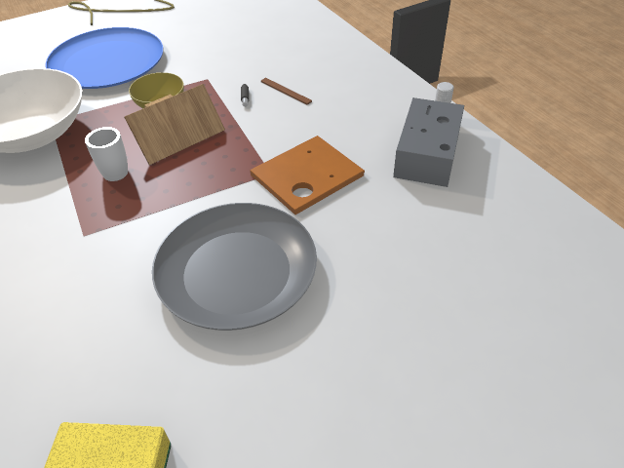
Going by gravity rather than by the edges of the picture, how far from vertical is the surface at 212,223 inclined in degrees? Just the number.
63
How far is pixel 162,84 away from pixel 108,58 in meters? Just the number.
0.166
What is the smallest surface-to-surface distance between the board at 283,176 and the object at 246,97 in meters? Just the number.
0.140
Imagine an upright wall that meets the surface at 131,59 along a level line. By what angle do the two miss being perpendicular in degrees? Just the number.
0
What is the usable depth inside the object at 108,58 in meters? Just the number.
0.014
